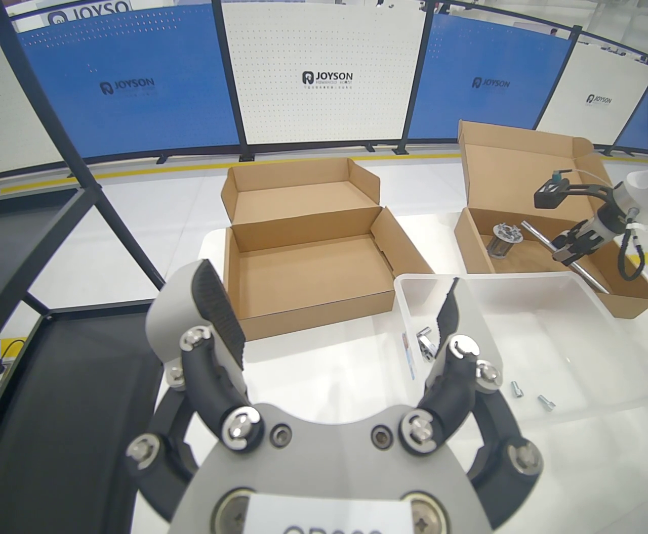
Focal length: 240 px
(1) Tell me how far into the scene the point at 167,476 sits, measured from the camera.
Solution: Somewhere near 6.1 centimetres.
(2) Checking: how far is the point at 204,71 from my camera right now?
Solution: That's 156.1 centimetres.
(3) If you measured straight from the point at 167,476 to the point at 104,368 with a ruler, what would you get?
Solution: About 65.4 centimetres, straight-line.
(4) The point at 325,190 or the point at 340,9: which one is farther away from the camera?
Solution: I'd go with the point at 340,9.
